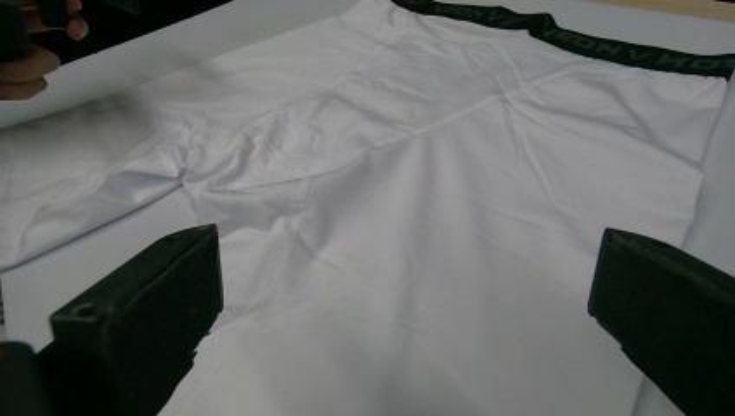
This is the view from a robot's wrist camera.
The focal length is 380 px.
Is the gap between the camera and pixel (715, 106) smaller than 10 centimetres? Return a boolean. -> False
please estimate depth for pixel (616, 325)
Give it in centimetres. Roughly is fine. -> 8 centimetres
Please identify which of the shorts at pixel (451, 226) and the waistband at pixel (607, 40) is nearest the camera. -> The shorts
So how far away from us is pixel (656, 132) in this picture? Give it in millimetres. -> 214 millimetres
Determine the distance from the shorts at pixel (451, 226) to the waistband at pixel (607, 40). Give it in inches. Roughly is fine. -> 9 inches
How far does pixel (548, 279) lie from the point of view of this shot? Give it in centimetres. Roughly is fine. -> 16 centimetres
